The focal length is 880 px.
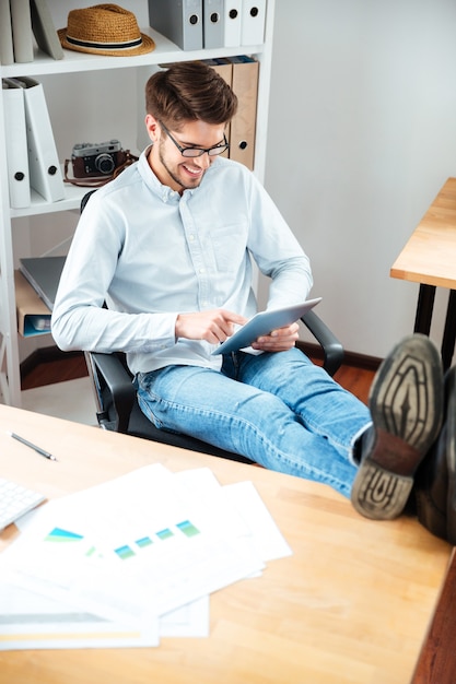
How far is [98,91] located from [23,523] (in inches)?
73.9

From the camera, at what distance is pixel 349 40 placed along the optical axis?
286cm

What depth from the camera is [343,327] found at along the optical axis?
3309 millimetres

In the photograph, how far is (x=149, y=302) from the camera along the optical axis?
2.10 meters

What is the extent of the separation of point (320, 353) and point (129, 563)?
223cm

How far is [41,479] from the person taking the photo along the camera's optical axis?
1441 millimetres

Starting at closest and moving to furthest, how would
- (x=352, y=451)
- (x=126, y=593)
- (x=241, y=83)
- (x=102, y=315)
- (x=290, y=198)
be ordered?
1. (x=126, y=593)
2. (x=352, y=451)
3. (x=102, y=315)
4. (x=241, y=83)
5. (x=290, y=198)

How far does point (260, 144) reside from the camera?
2.70m

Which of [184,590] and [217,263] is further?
[217,263]

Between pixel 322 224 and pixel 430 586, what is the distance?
6.71 ft

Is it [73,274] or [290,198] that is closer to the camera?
[73,274]

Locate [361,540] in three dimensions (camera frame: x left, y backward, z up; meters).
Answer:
(-0.20, -1.34, -0.30)

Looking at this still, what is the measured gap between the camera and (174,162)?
2.01 metres

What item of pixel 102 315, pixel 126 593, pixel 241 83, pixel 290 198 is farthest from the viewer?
pixel 290 198

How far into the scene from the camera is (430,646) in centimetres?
213

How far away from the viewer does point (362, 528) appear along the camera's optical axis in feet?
4.47

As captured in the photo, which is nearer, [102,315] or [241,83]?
[102,315]

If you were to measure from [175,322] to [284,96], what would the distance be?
1372 mm

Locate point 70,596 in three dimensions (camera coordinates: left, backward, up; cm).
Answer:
(22, -122, -36)

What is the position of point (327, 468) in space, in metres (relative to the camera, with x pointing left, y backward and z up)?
(-0.17, -1.53, -0.22)

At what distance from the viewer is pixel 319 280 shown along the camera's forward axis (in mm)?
3252

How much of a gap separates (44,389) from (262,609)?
1.95 meters

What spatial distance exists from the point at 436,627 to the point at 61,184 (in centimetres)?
154
